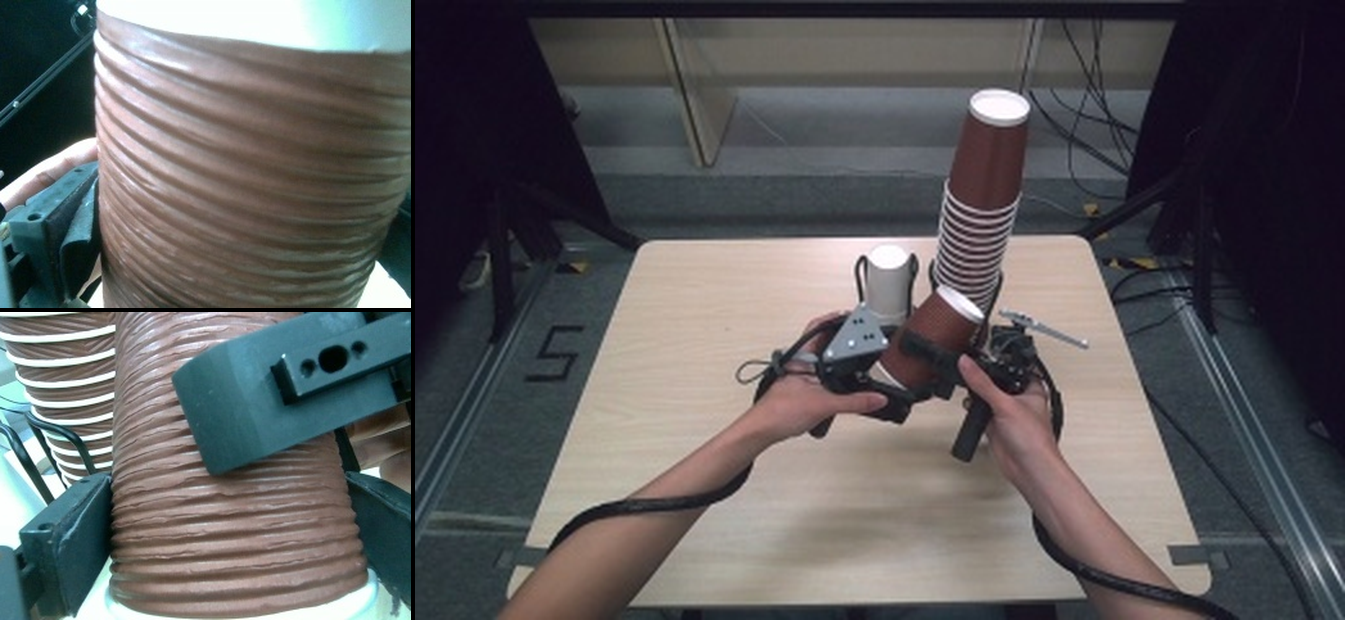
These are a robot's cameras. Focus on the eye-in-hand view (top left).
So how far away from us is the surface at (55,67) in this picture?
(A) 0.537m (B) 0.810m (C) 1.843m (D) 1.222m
D

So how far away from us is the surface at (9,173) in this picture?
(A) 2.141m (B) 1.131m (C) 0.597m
B

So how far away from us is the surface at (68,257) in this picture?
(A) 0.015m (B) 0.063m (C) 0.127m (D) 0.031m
B

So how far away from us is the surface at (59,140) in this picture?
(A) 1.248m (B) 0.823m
A

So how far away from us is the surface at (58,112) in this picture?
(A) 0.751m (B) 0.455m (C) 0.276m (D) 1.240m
D

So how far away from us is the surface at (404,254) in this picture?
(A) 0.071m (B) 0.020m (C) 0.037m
A

